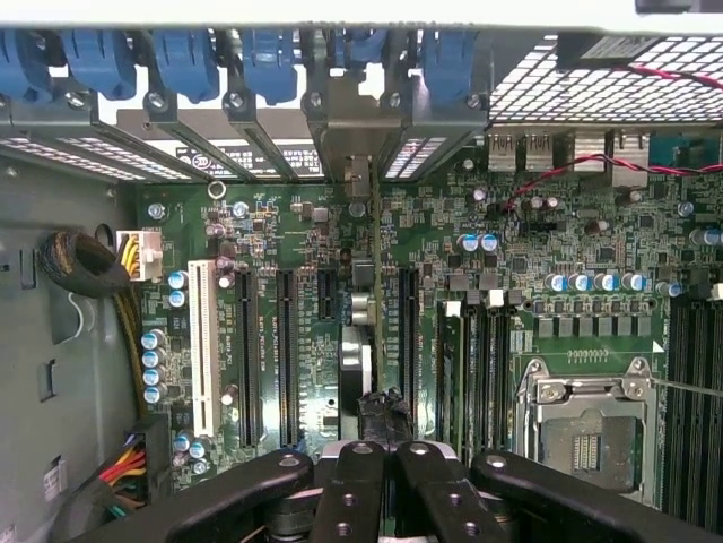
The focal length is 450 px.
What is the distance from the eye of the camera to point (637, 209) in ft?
0.750

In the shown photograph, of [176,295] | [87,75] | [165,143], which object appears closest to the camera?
[87,75]

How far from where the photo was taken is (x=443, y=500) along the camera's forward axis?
8.3cm

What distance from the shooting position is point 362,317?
0.165 m

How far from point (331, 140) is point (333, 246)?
0.093 metres

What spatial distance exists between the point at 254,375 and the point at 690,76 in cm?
20.8

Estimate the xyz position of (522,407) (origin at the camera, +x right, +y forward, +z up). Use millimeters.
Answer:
(85, 232, -69)

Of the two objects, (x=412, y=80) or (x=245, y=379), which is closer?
(x=412, y=80)

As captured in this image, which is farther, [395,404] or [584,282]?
[584,282]

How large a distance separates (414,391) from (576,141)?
0.465 feet

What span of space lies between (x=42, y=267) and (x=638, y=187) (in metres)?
0.249

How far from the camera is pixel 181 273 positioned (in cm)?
21.8

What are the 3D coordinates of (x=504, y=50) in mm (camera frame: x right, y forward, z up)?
(38, 115, 59)

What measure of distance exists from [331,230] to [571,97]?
0.391 feet

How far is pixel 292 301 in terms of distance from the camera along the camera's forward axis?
0.739ft

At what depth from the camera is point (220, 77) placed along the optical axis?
0.110 m

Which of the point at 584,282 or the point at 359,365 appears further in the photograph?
the point at 584,282

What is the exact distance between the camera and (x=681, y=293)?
230 mm

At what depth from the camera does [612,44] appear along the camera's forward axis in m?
0.086

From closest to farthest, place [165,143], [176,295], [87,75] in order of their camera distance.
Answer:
1. [87,75]
2. [165,143]
3. [176,295]

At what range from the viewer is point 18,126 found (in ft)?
0.375

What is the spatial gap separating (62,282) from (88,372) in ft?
0.171

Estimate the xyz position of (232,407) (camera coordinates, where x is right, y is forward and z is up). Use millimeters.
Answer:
(-66, 227, -67)
